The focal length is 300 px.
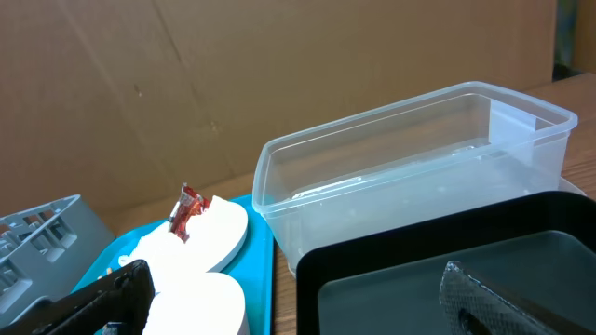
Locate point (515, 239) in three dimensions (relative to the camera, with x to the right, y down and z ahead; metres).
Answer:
(0.217, 0.072, 0.295)

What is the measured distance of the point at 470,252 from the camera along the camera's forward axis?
0.298m

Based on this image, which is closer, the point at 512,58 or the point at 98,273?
the point at 98,273

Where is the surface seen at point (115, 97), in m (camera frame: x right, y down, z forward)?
(-0.338, -0.129, 0.563)

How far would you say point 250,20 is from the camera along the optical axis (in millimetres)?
521

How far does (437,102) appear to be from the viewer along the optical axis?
44.0cm

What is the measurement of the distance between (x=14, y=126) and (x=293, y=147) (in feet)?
1.832

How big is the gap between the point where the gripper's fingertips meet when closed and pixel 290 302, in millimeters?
247

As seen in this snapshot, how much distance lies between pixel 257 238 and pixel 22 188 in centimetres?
56.5

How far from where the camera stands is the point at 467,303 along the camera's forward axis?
8.1cm

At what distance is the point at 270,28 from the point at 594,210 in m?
0.491

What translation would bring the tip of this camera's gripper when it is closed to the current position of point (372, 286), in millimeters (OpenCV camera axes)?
(76, 85, 205)

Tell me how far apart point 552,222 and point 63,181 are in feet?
2.660

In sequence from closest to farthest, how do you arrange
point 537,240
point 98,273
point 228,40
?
point 537,240
point 98,273
point 228,40

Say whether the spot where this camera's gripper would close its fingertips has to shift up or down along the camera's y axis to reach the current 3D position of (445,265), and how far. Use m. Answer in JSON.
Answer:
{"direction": "down", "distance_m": 0.063}

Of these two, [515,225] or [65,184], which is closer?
[515,225]

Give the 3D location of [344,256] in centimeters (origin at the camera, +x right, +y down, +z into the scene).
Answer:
(5.0, 9.3, 31.0)

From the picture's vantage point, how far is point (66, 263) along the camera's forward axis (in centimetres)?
45.7

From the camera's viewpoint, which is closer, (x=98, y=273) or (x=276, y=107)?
(x=98, y=273)

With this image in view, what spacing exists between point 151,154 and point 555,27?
2.629 ft

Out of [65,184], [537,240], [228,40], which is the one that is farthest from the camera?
[65,184]

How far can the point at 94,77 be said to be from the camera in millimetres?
548

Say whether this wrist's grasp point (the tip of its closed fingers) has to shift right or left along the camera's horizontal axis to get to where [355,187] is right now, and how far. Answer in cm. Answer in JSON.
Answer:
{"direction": "right", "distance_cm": 5.7}

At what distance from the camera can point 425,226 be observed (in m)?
0.297

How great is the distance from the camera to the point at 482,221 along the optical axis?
0.294 meters

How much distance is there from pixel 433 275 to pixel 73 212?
54.4 centimetres

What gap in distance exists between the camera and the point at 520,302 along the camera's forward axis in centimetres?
6.6
